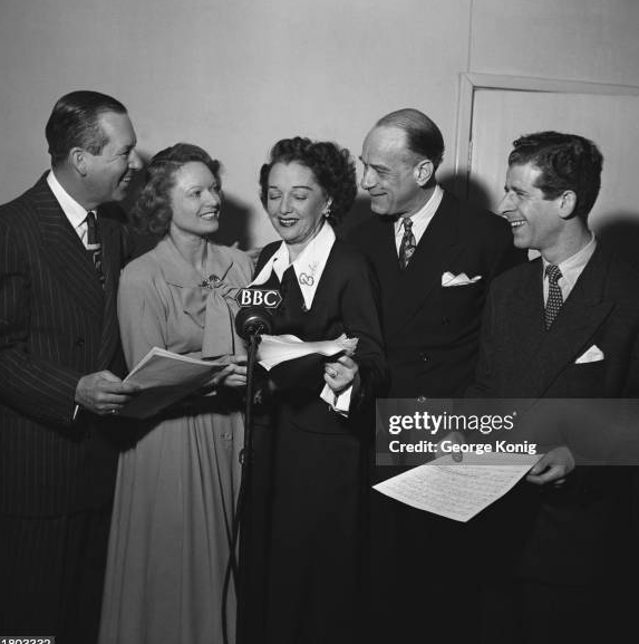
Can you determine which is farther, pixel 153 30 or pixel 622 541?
pixel 153 30

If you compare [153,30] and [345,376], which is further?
[153,30]

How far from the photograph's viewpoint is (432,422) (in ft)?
8.86

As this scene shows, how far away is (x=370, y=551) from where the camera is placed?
2759 mm

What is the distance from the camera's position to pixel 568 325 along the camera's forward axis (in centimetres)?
215

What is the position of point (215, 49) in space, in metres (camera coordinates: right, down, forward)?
(-0.47, -1.22, 3.27)

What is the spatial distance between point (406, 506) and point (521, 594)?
626 mm

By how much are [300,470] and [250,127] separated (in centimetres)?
168

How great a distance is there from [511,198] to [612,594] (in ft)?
4.18

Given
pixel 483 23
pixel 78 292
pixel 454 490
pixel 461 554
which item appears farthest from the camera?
pixel 483 23

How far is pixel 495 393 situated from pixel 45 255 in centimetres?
153

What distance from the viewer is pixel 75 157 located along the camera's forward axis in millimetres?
2445

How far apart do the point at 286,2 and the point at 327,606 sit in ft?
8.36

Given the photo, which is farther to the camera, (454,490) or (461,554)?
(461,554)

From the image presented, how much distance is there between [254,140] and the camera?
3.39 metres

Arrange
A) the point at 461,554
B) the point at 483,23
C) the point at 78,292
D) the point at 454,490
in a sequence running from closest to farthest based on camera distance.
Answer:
the point at 454,490 < the point at 78,292 < the point at 461,554 < the point at 483,23

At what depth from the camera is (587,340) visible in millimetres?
2113

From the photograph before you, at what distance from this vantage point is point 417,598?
2.90m

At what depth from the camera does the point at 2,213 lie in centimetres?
235

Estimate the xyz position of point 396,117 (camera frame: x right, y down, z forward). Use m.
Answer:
(0.29, -0.78, 2.78)

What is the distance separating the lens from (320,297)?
246 cm

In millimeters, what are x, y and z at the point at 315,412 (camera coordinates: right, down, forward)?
(-15, 306, 2472)

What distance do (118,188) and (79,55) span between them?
101 centimetres
